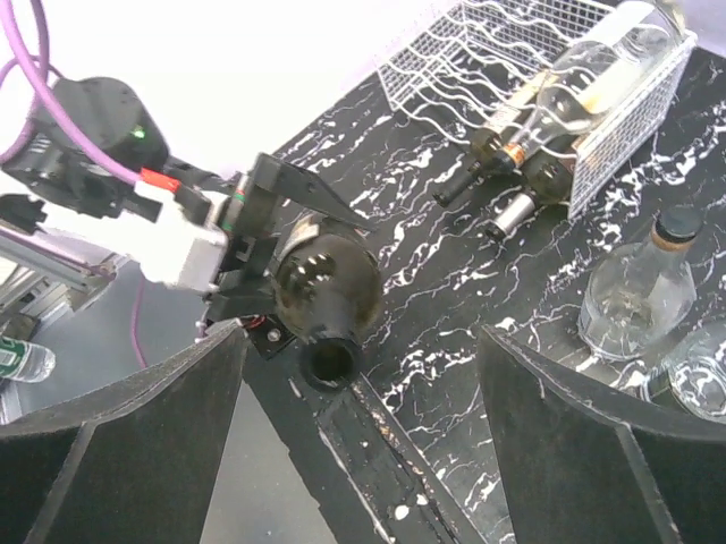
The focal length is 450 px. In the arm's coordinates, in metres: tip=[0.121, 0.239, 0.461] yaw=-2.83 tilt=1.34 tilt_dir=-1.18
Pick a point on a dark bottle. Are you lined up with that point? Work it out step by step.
Dark bottle: at (329, 283)
Where the gripper would land if lowered straight down: (478, 451)
Error right in the image ≈ -0.048 m
Error up in the image ≈ 0.065 m
Image right, in the arm's axes = (cos(yaw), sin(yaw)) = (cos(-2.83), sin(-2.83)) = (-0.952, -0.307)
Image up, in the arm's axes = (-sin(yaw), cos(yaw)) = (0.307, -0.952)
Move = error right * image right + error up * image up = -0.048 * (-0.952, -0.307) + 0.065 * (0.307, -0.952) = (0.066, -0.047) m
Target = tip + move = (0.121, 0.239) + (0.066, -0.047) = (0.187, 0.192) m
Distance to move = sqrt(0.066^2 + (-0.047)^2) = 0.081 m
Lined up (within 0.02 m)? 0.081 >= 0.02, so no
